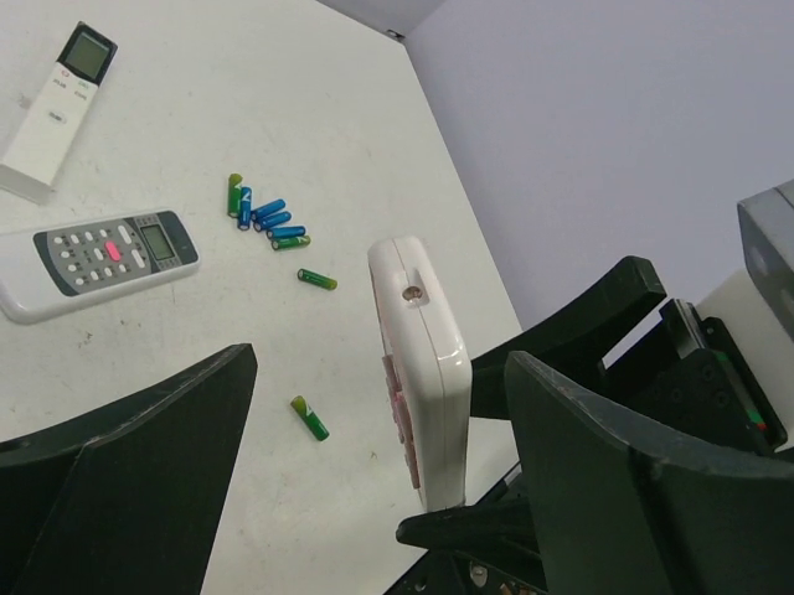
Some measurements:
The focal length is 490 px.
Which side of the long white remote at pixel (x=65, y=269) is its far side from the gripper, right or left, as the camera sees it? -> left
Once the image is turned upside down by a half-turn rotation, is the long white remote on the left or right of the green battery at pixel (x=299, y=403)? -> right
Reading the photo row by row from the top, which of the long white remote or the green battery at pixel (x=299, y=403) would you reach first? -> the long white remote
